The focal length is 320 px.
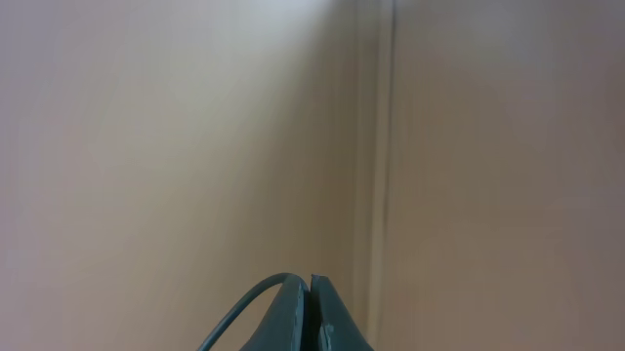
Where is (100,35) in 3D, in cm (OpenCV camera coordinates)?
(-21.2, -14.1, 31.7)

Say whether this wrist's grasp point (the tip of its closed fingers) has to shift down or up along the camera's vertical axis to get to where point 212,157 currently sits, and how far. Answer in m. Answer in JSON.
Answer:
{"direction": "up", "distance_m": 0.056}

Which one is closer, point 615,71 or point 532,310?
point 615,71

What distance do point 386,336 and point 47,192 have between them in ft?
1.531

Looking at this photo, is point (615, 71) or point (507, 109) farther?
point (507, 109)

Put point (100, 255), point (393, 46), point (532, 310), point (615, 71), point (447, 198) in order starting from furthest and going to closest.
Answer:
point (393, 46), point (447, 198), point (100, 255), point (532, 310), point (615, 71)

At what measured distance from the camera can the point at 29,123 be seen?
11.60 inches

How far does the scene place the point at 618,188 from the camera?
25.4 centimetres

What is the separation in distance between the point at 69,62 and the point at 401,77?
39.4cm

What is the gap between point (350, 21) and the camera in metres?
0.466

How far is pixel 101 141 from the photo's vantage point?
32.4cm

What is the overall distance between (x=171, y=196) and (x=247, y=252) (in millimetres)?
124

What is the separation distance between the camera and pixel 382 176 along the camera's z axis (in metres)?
0.476

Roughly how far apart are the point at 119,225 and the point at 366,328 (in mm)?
388

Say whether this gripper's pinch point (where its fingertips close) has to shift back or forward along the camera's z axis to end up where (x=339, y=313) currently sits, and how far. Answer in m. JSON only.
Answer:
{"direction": "back", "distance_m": 0.027}

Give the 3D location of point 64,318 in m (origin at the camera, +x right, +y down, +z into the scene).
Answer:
(-0.256, 0.151, 0.328)

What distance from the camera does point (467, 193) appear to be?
363mm

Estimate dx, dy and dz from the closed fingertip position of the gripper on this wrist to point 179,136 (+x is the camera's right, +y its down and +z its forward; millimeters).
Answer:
(-149, -78, 267)

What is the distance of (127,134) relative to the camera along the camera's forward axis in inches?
13.22

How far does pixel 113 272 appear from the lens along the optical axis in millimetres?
345

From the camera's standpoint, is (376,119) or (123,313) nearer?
(123,313)

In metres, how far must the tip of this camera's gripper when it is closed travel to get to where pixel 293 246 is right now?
0.368

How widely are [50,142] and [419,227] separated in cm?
42.8

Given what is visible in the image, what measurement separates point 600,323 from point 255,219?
35.8cm

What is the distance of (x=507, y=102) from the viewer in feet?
1.075

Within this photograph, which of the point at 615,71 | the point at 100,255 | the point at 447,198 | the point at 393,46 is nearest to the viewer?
the point at 615,71

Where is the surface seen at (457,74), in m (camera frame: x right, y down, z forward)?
(0.180, -0.122, 0.383)
